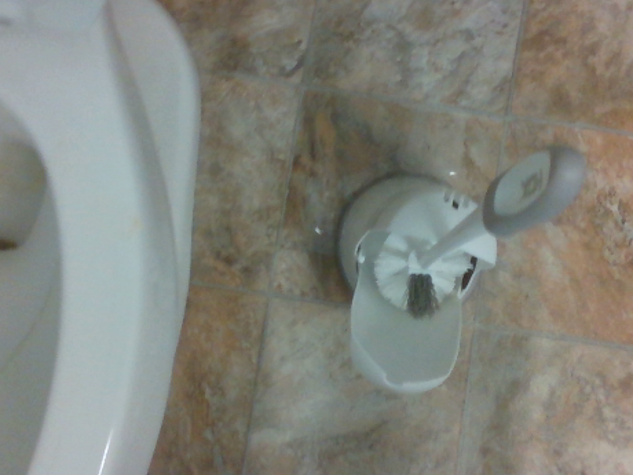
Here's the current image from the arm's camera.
Q1. the spot at (153, 33) or the spot at (130, 211) nearer to camera
A1. the spot at (130, 211)

Q2. The spot at (18, 244) and the spot at (385, 138): distance (inches)?
A2. roughly 13.6 inches

Q3. How far off is the spot at (153, 33) from the spot at (487, 335) (inches)?
A3. roughly 16.6 inches

Q4. What's the z-distance of the spot at (18, 244) from the camera (inches)?
A4. roughly 27.0 inches

Q5. How far does the spot at (501, 47) lie from the point of view of this shot (inches)?
A5. roughly 31.4 inches

Q6. In three-dimensional space, how far apart are the spot at (501, 47) and the spot at (130, 211) (inches)?
A6. roughly 19.4 inches

Q7. What distance separates the spot at (487, 335) from the camera (inches)?
A7. roughly 31.0 inches

Q8. How far away does the spot at (385, 138) sit from the point where this was shot (inches)?
A8. roughly 31.3 inches

